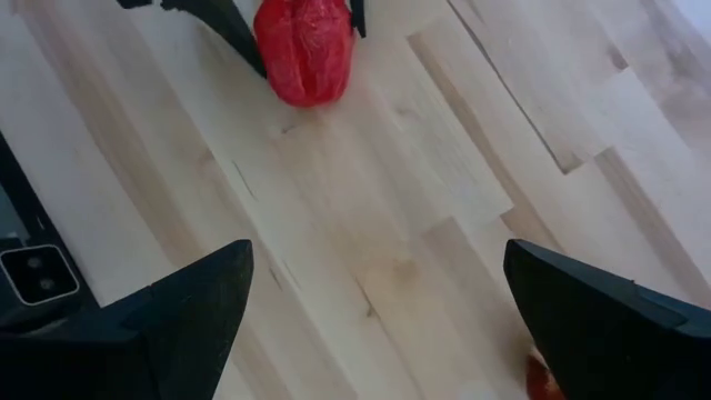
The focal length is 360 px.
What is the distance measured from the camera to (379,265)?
0.910 ft

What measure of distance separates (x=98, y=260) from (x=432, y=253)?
265 mm

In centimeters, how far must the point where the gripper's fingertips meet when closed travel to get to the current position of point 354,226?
17.1

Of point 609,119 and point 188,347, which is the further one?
point 609,119

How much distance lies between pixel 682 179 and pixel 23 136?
0.521 m

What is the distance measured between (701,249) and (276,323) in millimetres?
324

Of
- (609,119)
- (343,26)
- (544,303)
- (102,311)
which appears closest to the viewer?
(102,311)

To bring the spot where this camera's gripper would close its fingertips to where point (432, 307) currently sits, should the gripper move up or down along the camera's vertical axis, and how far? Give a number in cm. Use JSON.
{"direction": "down", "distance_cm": 6.2}

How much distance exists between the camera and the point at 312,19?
22.7cm

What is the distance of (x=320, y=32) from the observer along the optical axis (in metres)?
0.229

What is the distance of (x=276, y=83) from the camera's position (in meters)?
0.249

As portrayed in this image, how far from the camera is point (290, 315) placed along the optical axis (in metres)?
0.279

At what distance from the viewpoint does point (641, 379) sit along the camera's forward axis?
6.4cm

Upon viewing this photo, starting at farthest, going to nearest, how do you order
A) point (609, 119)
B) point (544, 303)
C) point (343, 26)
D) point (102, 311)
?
1. point (609, 119)
2. point (343, 26)
3. point (544, 303)
4. point (102, 311)

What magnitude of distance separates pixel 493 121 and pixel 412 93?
6.6 centimetres

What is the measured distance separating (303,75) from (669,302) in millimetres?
223

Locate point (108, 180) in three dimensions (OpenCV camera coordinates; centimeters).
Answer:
(-19.8, -1.7, 29.0)

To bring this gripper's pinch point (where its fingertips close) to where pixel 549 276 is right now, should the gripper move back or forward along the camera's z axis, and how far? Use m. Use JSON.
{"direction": "back", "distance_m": 0.022}

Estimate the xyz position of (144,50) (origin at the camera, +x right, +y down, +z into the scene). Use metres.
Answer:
(-0.171, -0.123, 0.294)

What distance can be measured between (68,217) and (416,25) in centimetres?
31.9

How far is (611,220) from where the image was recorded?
0.270 m

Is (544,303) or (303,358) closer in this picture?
(544,303)

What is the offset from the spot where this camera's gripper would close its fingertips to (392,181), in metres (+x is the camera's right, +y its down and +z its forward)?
(0.020, -0.034, 0.170)

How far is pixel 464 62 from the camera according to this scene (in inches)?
11.04

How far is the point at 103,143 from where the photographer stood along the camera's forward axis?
0.292 meters

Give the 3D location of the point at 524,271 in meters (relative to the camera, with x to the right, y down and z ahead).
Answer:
(0.046, 0.019, 0.097)
